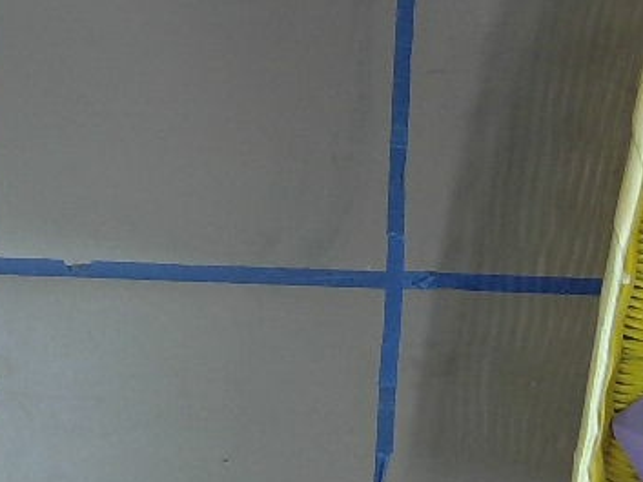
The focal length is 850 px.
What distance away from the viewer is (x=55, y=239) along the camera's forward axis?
0.476m

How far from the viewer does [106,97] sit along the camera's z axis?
1.565 feet

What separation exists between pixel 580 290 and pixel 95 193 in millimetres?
284

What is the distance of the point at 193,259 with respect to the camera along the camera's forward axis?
0.482m

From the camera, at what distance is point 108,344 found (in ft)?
1.573

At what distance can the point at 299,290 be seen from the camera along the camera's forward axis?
0.487 meters

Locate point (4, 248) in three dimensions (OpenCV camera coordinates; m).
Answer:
(-0.181, 0.004, 0.475)

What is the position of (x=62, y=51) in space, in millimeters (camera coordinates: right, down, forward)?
(-146, -107, 475)

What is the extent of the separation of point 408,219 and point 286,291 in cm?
8.1

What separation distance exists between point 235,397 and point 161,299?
7.2 cm

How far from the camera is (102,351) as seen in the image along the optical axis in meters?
0.479

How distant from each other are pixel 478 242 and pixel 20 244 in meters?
0.262

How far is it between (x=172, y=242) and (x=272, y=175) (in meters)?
0.069

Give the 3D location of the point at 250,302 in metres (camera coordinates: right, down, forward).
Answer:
(-0.041, 0.036, 0.485)

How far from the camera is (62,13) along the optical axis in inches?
18.68

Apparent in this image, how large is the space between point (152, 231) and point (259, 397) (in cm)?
11.4

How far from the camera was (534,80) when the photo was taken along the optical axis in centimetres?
49.4

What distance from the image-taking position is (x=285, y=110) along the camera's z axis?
1.588ft
